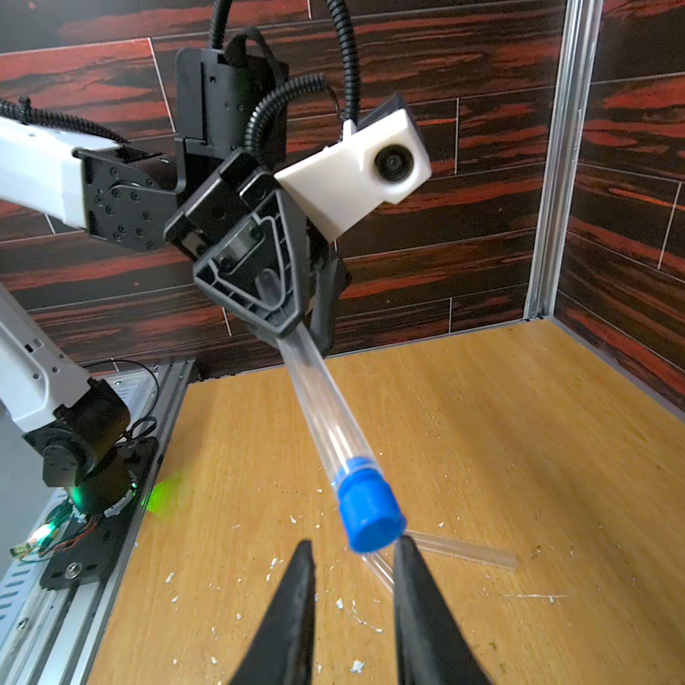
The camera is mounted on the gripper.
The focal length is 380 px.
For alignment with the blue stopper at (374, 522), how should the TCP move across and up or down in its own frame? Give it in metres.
0.007 m to the right / 0.005 m up
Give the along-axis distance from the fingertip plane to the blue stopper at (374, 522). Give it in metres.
0.006 m
